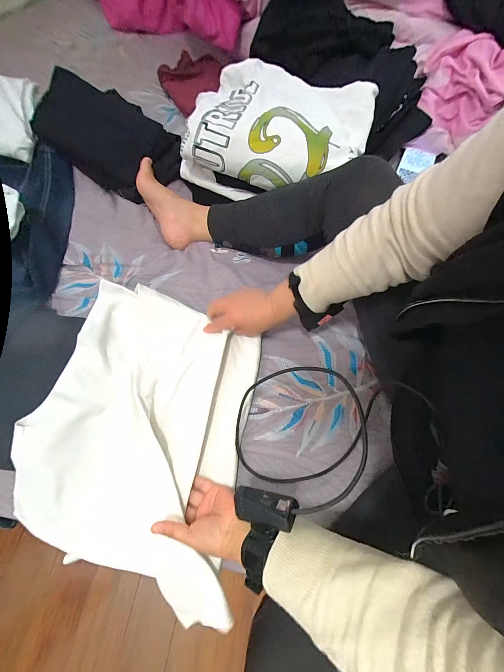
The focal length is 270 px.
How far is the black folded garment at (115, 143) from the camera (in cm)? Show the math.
Edge pixels: (45, 91), (172, 182)
True span: about 34.2 cm
Span in pixels = sqrt((172 - 45)^2 + (182 - 91)^2) = 156 px
Distance from the camera = focal length * true span / span in pixels = 270 * 34.2 / 156 = 59.2 cm
